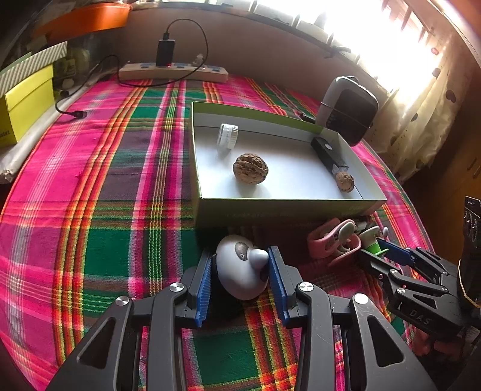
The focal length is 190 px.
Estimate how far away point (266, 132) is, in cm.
24.3
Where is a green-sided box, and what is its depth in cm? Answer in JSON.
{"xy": [270, 207], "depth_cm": 12.9}
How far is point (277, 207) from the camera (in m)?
0.13
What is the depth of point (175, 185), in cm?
15.3
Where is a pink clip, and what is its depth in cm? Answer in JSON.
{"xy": [331, 240], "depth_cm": 13.5}
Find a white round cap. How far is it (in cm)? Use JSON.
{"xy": [228, 135], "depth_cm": 18.1}
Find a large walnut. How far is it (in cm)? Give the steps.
Pixel: (250, 168)
Edge pixels: (235, 161), (266, 177)
Size in pixels = √((266 - 235)² + (177 - 161)²) = 35 px
Real size ≈ 3.0 cm
Depth = focal length · real size / size in pixels = 190 · 3.0 / 35 = 16.3 cm
